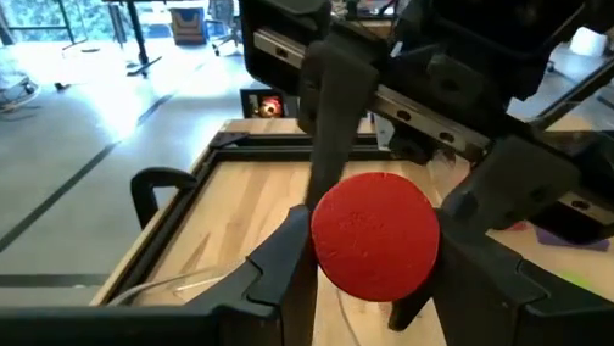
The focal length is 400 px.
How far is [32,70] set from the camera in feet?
14.546

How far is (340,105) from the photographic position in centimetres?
14.9

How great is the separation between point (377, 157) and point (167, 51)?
16.238 feet

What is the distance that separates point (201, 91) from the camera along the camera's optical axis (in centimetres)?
387.0

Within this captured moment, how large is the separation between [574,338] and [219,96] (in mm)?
3819

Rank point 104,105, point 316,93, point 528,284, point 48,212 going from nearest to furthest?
1. point 528,284
2. point 316,93
3. point 48,212
4. point 104,105

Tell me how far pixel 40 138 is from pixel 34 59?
203.5cm

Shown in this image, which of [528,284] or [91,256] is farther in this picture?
[91,256]

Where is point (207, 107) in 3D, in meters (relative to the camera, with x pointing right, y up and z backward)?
(-0.854, 0.568, -3.464)

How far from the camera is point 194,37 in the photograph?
4.822 meters

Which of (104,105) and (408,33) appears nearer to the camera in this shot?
(408,33)

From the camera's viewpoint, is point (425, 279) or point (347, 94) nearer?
point (425, 279)

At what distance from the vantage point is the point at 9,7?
14.144ft

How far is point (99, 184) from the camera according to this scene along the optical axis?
2447mm

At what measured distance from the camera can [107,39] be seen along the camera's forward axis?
15.097ft

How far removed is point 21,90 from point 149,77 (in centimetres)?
114.3

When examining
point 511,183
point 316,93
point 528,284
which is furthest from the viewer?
point 316,93

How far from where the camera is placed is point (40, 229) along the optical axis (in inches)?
82.13

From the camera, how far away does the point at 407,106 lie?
16.1 cm

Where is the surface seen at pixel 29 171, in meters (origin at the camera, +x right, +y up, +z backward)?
(-1.780, 0.015, -2.640)

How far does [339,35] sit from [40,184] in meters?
2.847

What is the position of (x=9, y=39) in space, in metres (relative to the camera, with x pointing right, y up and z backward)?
(-3.251, 1.465, -4.452)

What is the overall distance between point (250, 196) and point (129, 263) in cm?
19.5
